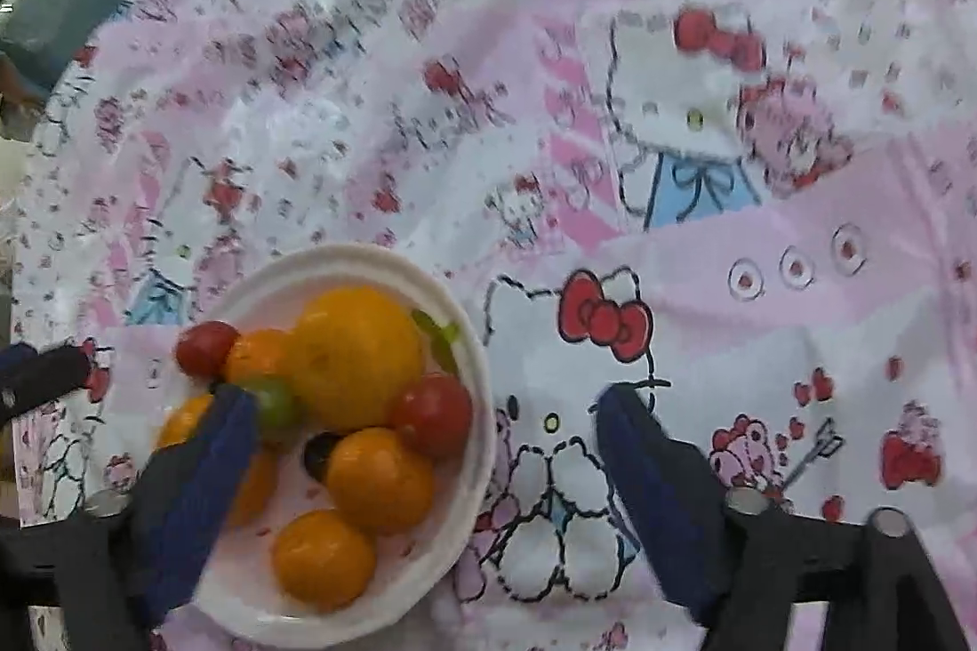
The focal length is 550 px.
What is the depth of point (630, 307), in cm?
20.5
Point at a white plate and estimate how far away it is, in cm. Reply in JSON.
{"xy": [237, 590], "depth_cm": 20.9}
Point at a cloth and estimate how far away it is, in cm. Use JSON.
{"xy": [756, 84], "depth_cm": 21.6}
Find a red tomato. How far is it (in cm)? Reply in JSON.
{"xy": [430, 413], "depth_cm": 19.8}
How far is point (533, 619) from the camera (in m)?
0.164
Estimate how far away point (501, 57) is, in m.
0.310
